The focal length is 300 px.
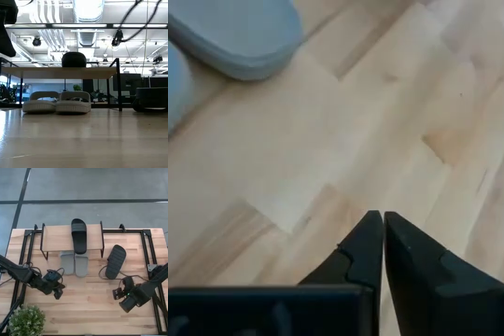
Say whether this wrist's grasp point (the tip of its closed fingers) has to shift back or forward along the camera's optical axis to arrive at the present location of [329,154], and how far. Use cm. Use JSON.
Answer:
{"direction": "forward", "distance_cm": 13.0}

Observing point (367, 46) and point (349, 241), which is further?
point (367, 46)

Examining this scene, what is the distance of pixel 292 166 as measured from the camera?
0.738ft

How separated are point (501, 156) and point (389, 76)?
0.151 metres

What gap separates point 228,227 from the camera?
198 millimetres

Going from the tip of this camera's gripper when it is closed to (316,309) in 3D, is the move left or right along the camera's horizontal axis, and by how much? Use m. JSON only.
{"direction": "left", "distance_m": 0.019}

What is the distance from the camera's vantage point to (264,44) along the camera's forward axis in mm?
211

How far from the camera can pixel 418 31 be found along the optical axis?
316 millimetres

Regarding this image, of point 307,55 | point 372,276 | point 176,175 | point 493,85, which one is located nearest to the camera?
point 372,276

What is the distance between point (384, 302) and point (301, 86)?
17.9cm

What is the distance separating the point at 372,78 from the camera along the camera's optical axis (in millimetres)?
275

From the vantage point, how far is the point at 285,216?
21.4 centimetres

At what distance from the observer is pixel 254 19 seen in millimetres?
214

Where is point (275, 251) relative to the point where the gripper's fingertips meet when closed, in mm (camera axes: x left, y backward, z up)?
(57, -97, -36)

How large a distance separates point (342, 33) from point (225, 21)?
110mm

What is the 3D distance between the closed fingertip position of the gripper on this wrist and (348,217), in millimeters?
124

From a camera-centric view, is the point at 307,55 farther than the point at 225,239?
Yes

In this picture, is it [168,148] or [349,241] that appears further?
[168,148]

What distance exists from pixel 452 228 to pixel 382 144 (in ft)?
0.323

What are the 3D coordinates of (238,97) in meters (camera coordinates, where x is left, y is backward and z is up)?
(0.070, -0.223, 0.051)

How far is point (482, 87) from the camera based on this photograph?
33.3 centimetres

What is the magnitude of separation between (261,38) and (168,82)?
68 mm

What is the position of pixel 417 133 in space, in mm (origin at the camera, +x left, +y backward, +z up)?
(-77, -279, 32)

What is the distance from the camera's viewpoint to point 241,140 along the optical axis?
216 mm

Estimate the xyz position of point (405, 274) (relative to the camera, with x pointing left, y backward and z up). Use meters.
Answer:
(-0.017, -0.073, -0.026)

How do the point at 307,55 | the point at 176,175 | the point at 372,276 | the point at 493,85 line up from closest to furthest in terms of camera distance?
the point at 372,276 → the point at 176,175 → the point at 307,55 → the point at 493,85

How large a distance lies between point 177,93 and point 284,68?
0.088m
